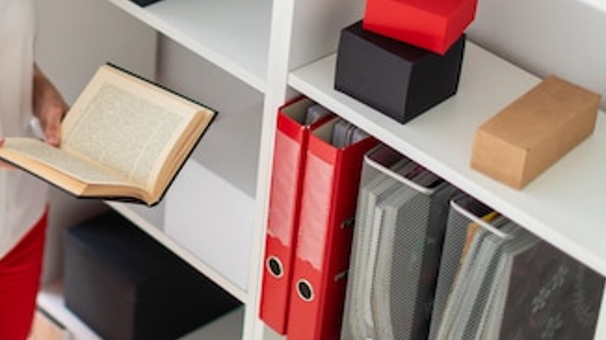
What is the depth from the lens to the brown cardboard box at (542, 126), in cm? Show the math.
Opposite edges: (480, 173), (588, 89)
Real size across the line of sight ≈ 16.3 cm
Apparent size = sqrt((588 - 480)^2 + (173 - 89)^2) = 137 px
Focal length ≈ 1540 px
Distance from the camera = focal length * real size / apparent size = 1540 * 16.3 / 137 = 183.2 cm
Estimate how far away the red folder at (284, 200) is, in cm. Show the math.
Opposite edges: (297, 95), (267, 325)
Real size across the line of sight ≈ 31.5 cm
Apparent size = sqrt((297 - 267)^2 + (325 - 95)^2) = 232 px
Distance from the camera = focal length * real size / apparent size = 1540 * 31.5 / 232 = 209.1 cm
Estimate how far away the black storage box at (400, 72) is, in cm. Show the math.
Opposite edges: (335, 65), (459, 82)
Real size across the line of sight ≈ 15.7 cm
Apparent size = sqrt((459 - 335)^2 + (82 - 65)^2) = 125 px
Distance from the camera = focal length * real size / apparent size = 1540 * 15.7 / 125 = 193.4 cm
